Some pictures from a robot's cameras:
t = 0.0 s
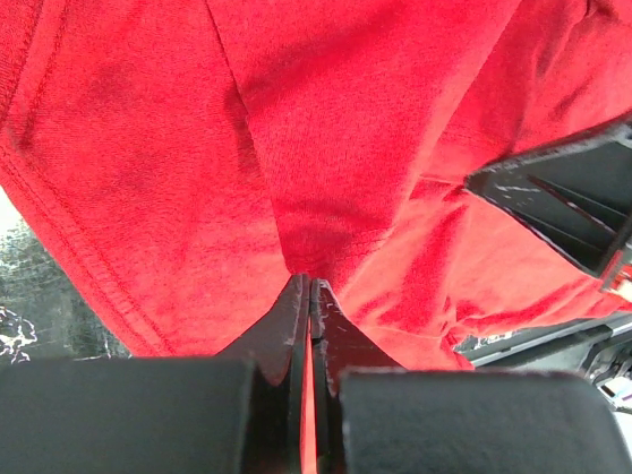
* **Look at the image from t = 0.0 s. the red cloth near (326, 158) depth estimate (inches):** 7
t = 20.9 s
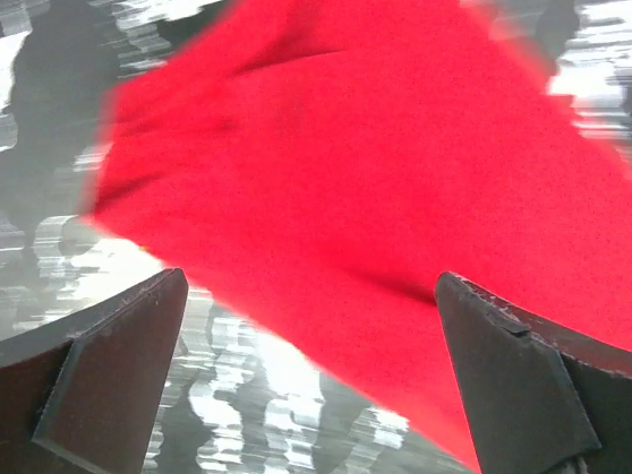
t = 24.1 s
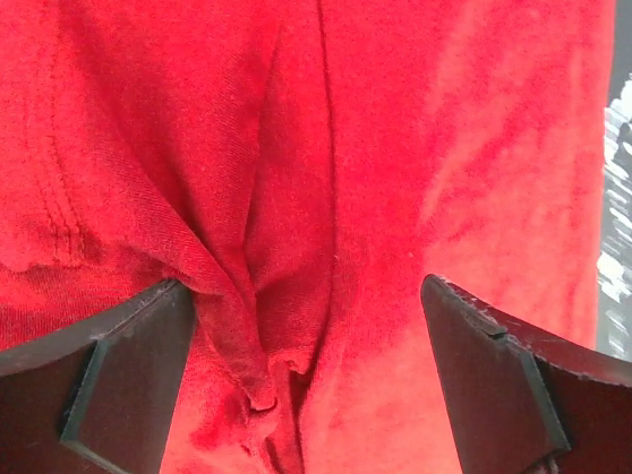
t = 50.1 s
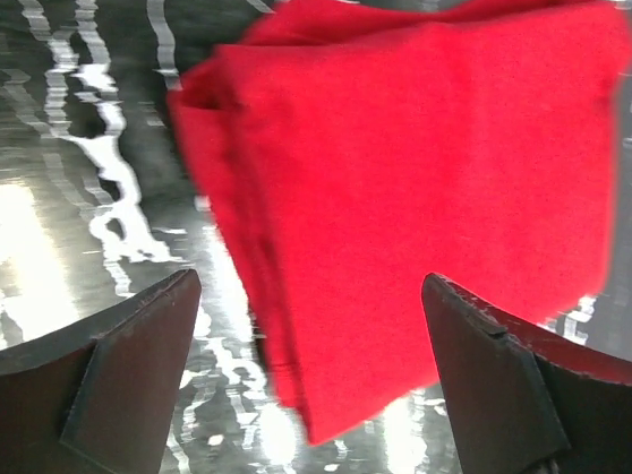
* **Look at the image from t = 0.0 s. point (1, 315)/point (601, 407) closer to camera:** point (601, 407)
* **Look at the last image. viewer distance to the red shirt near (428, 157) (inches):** 9
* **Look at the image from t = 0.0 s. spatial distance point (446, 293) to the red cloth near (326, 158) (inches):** 6
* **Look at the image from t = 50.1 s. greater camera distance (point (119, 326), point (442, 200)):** point (442, 200)
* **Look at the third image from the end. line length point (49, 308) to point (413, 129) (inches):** 10
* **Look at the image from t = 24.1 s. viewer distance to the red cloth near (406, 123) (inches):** 6
